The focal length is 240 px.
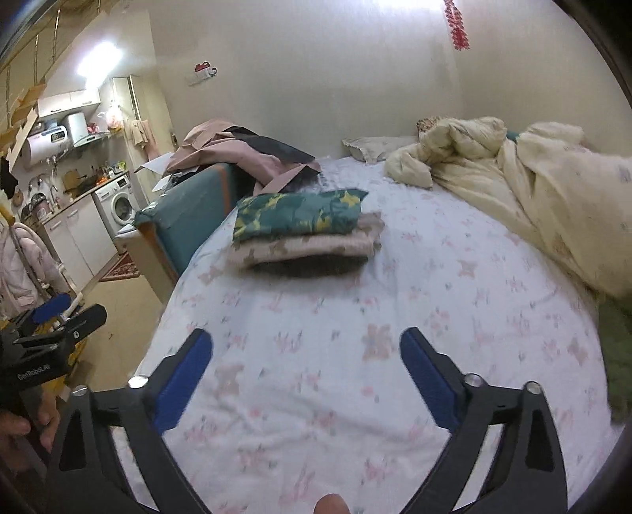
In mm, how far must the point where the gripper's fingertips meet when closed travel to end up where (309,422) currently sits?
221

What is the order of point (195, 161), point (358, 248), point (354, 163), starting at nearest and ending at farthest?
point (358, 248)
point (195, 161)
point (354, 163)

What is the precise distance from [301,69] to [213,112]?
0.631m

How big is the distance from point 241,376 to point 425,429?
0.276 m

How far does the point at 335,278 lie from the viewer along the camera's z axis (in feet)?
1.655

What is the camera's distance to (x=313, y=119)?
4.352ft

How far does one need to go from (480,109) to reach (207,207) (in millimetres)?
1605

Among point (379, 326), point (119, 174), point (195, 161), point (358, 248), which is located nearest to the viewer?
point (379, 326)

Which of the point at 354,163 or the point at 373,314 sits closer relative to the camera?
the point at 373,314

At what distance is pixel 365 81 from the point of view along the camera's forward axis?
3.815 ft

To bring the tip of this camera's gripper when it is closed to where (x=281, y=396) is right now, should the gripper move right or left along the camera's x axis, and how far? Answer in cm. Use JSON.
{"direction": "left", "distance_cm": 3.7}

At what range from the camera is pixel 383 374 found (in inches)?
12.19

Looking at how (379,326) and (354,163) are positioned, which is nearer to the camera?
(379,326)

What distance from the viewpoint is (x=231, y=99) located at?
1237 mm

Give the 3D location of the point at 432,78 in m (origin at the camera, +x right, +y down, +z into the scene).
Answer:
(0.819, -1.199, 1.083)

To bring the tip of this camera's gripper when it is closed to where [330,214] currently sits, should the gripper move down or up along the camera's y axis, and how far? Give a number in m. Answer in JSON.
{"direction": "up", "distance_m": 0.133}

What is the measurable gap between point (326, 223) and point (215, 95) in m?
1.381

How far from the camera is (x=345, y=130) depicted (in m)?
1.362

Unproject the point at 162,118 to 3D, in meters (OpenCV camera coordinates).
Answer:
(-1.919, -1.928, 2.401)

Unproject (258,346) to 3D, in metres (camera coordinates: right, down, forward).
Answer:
(-0.082, 0.142, 0.389)

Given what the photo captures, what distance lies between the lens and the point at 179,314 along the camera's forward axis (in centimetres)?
47.0

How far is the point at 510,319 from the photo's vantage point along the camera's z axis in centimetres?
30.0

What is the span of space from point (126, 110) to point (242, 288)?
2.948 meters

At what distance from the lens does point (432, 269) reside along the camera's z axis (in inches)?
17.80

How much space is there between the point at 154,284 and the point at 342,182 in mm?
924

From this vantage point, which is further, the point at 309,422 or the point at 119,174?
the point at 119,174

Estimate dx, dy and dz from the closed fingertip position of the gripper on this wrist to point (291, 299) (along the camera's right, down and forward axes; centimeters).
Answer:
(-3.2, 3.5, 34.7)
